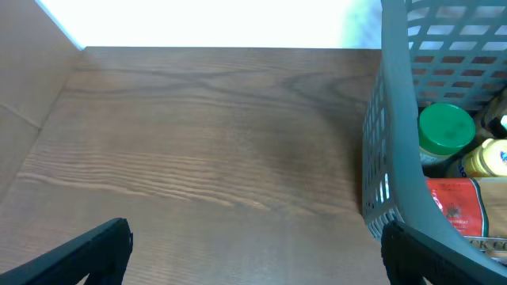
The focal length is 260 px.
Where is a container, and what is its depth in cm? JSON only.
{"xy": [442, 62], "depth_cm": 33.5}
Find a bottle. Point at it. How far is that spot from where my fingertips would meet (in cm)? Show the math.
Where the fingertips would meet: pixel (252, 233), depth: about 9.5 cm
Bottle: pixel (446, 123), depth: about 33.0 cm
Ahead = object depth - fingertip depth = 33.0 - 9.5 = 23.5 cm
Right of the fingertips: about 24.8 cm
Down from the fingertips: about -5.9 cm
Total distance = sqrt(ahead^2 + right^2 + down^2) = sqrt(23.5^2 + 24.8^2 + (-5.9)^2) = 34.7 cm
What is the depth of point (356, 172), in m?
0.432
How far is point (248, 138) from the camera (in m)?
0.485
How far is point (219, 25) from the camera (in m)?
0.538
